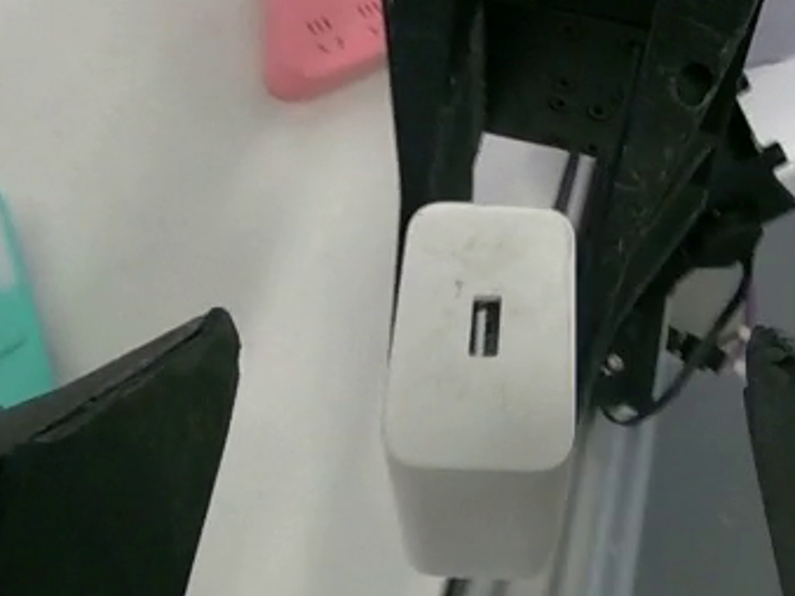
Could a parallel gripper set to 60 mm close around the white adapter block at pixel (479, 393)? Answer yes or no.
yes
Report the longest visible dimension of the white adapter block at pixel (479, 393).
71 mm
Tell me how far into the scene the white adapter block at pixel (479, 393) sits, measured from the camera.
153 mm
